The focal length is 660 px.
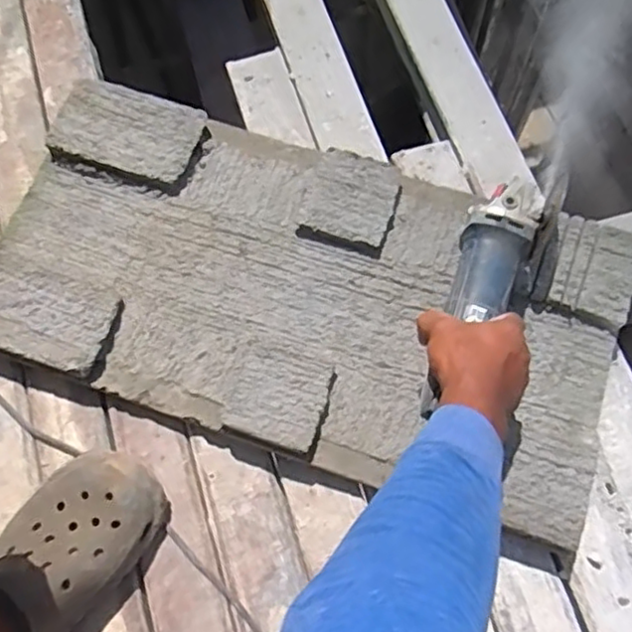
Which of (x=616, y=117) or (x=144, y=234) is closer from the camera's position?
(x=144, y=234)

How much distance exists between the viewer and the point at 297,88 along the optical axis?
0.861 m

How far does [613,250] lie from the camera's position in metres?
0.725

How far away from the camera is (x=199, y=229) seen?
0.771 m

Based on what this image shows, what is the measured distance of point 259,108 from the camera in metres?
0.860

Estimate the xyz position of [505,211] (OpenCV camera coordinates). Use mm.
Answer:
(188, -104, 655)

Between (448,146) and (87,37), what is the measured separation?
0.526 meters

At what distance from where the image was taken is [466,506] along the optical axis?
0.419m

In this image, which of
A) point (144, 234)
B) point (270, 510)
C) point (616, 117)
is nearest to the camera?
point (270, 510)

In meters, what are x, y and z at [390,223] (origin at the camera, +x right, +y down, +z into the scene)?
(0.084, -0.106, 0.753)

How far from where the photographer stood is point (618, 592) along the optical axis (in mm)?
659

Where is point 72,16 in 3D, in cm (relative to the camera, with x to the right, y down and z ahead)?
(-34.0, -41.8, 91.9)

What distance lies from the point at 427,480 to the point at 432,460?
0.021m

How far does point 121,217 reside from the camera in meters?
0.785

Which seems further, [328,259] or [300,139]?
[300,139]

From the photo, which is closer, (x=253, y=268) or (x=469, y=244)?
(x=469, y=244)

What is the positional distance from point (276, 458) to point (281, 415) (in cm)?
5.7

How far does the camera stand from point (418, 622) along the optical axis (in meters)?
0.335

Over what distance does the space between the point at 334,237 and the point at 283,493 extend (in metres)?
0.283

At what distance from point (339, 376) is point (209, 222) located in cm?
23.8

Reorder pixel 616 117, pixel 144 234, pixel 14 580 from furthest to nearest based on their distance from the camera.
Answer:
pixel 616 117
pixel 144 234
pixel 14 580

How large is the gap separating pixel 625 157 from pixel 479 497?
86.03 inches

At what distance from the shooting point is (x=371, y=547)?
385 millimetres
